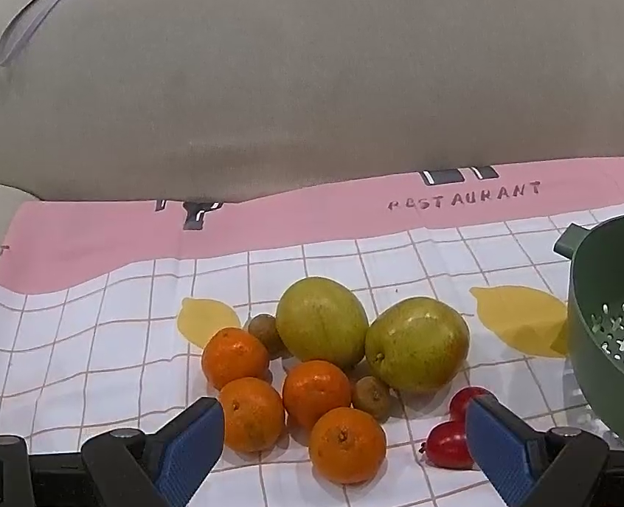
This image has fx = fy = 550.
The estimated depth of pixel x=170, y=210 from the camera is 0.572 metres.
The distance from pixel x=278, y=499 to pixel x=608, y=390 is 0.203 metres.
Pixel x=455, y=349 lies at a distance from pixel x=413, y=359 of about 0.029 metres.
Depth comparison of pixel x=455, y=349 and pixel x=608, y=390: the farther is pixel x=455, y=349.
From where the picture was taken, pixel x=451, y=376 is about 0.334 metres away.
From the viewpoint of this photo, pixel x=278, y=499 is 0.303 metres away.
